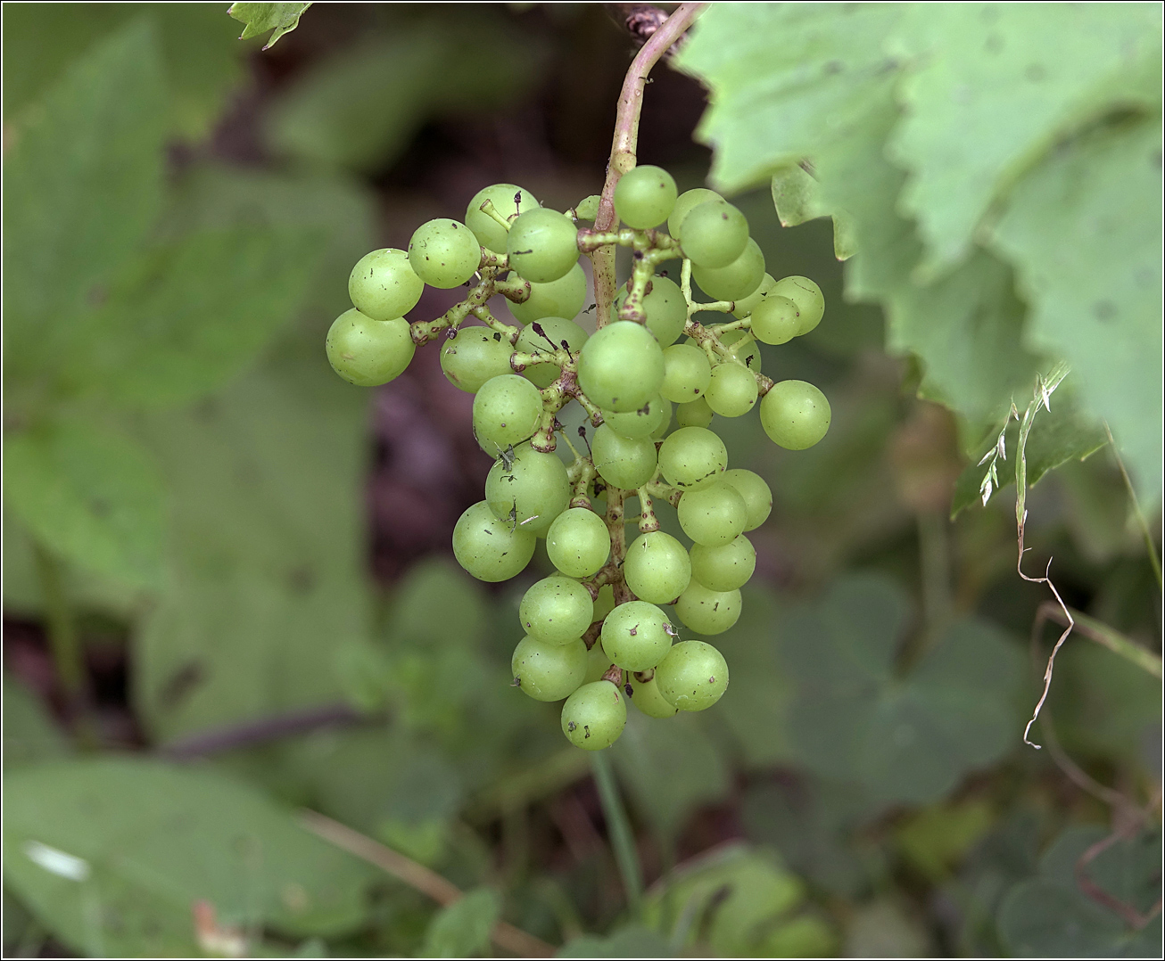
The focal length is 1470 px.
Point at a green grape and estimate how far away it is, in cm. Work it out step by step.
Position in the image: (528, 488)
Edges: (499, 458), (554, 521)
Apparent size = sqrt((554 - 499)**2 + (521 - 458)**2) = 84 px
True size ~ 1.4 cm
Depth = focal length * true size / apparent size = 1470 * 1.4 / 84 = 24.5 cm
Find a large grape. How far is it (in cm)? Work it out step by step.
Position in the image: (368, 349)
Edges: (326, 342), (412, 353)
Apparent size = sqrt((412 - 326)**2 + (353 - 342)**2) = 87 px
True size ~ 1.5 cm
Depth = focal length * true size / apparent size = 1470 * 1.5 / 87 = 25.3 cm
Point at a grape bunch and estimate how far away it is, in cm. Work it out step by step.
Position in the image: (625, 418)
Edges: (524, 190), (663, 717)
Apparent size = sqrt((663 - 524)**2 + (717 - 190)**2) = 545 px
True size ~ 9.1 cm
Depth = focal length * true size / apparent size = 1470 * 9.1 / 545 = 24.5 cm
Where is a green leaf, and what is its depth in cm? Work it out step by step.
Position in the image: (464, 925)
Edges: (422, 956), (499, 896)
Apparent size = sqrt((499 - 422)**2 + (956 - 896)**2) = 98 px
True size ~ 2.3 cm
Depth = focal length * true size / apparent size = 1470 * 2.3 / 98 = 34.5 cm
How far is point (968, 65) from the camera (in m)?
0.21
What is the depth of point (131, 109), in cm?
40.8
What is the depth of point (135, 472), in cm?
40.4
